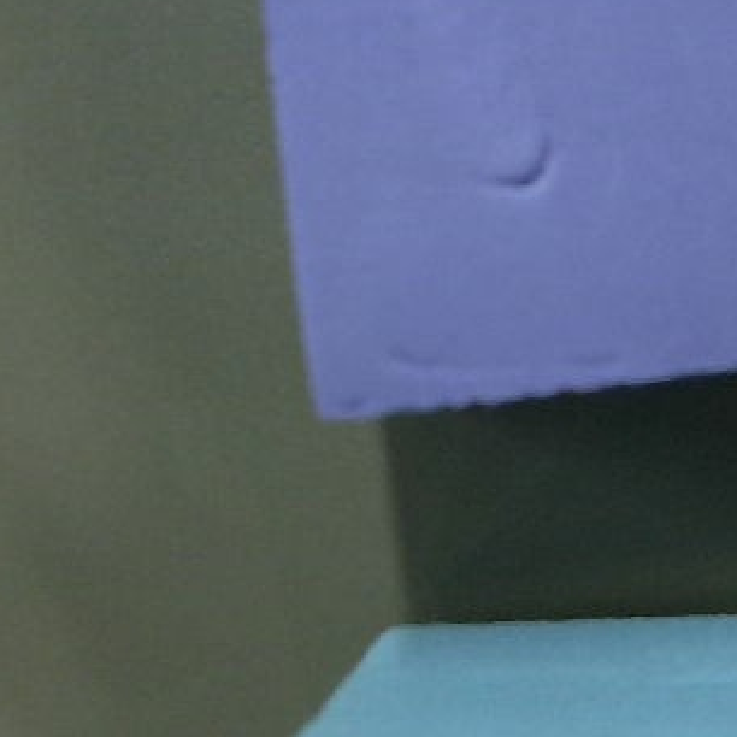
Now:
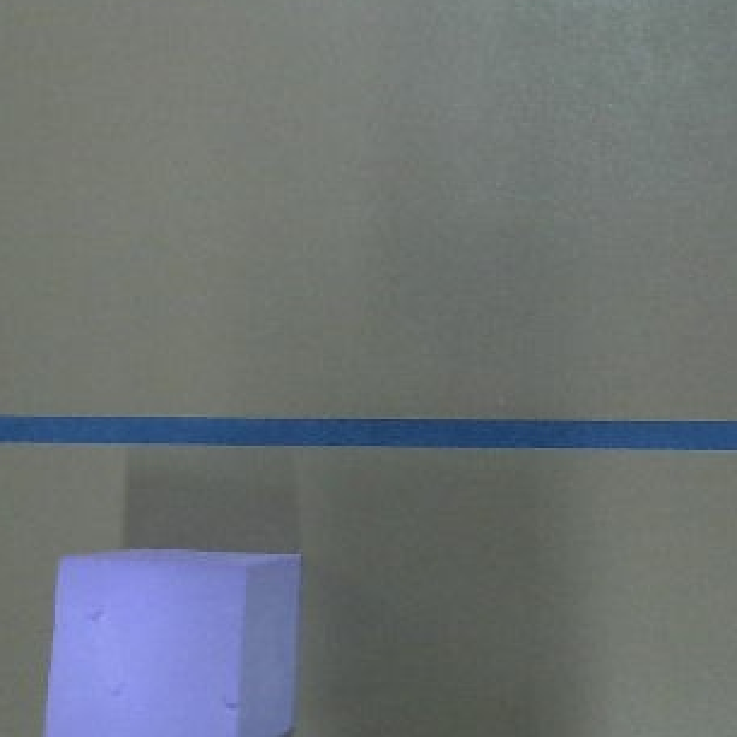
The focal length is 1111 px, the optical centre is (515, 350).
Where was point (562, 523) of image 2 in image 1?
out of view
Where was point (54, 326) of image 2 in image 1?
out of view
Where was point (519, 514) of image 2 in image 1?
out of view
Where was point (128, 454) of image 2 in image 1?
out of view
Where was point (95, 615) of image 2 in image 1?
out of view
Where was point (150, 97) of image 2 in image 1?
out of view
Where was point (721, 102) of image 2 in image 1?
out of view
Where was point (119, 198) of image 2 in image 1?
out of view
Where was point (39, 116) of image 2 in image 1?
out of view
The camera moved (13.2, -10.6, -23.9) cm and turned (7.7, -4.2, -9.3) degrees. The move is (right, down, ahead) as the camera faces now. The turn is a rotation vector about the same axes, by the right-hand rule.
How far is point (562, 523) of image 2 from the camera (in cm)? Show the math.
Match in image 1: out of view, so can't triangulate
Depth ≈ 39.2 cm
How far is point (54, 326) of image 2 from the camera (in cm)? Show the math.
Match in image 1: out of view, so can't triangulate
Depth ≈ 42.0 cm
